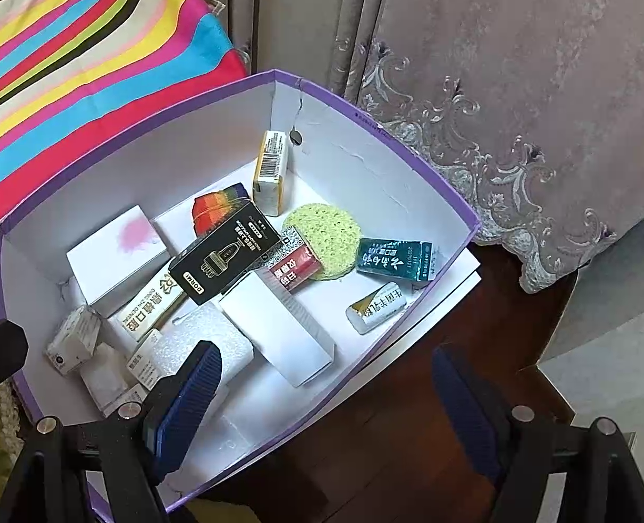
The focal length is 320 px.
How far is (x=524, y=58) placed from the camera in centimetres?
50.4

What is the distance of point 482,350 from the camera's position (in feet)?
2.646

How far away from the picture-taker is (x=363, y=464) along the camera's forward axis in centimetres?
65.6

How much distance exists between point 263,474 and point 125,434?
722 millimetres

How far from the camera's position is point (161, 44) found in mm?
294

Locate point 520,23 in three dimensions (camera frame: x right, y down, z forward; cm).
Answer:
(43.3, -51.7, 46.0)

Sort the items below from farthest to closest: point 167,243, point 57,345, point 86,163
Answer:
point 167,243 > point 86,163 > point 57,345

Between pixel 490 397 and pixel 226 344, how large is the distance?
0.161 metres

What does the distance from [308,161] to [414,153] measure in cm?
13.2

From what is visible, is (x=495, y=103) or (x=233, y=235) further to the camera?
(x=495, y=103)

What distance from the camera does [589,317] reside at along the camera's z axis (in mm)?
604

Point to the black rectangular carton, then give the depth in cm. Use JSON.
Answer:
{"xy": [225, 257], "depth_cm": 23.2}

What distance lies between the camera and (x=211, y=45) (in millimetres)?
273

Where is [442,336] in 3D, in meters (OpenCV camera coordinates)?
(0.327, 0.203, 0.819)

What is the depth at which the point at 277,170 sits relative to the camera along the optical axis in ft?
0.935

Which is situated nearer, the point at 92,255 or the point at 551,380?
the point at 92,255

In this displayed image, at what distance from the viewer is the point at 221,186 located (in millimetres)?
332

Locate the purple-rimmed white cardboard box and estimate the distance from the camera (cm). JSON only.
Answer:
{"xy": [436, 188], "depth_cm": 22.9}

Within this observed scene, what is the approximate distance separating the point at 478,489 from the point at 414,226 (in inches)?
31.46
